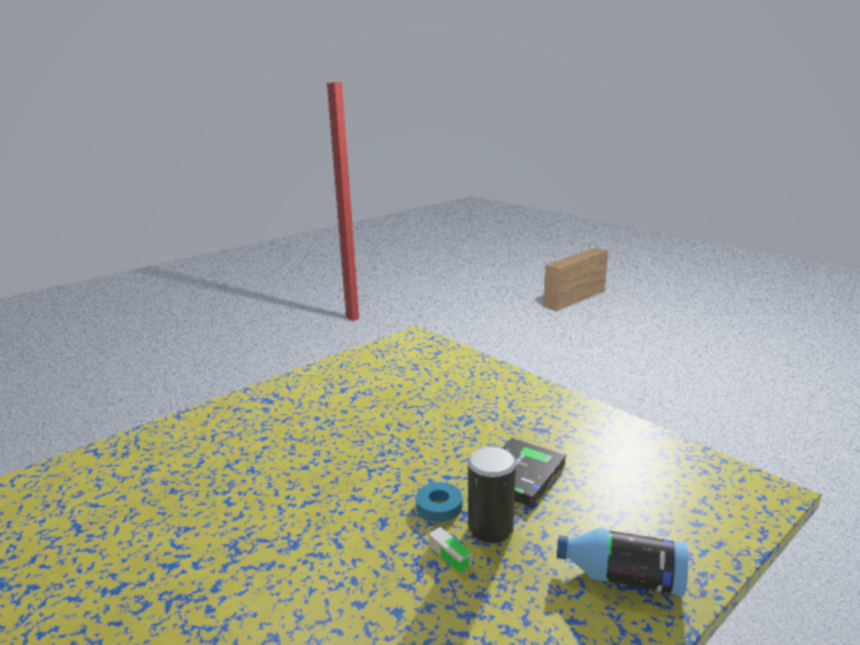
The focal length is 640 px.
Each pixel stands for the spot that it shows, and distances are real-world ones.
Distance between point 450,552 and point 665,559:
27.1 cm
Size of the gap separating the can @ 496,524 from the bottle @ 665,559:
7.0 cm
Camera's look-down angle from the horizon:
23°
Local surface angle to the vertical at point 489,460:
90°
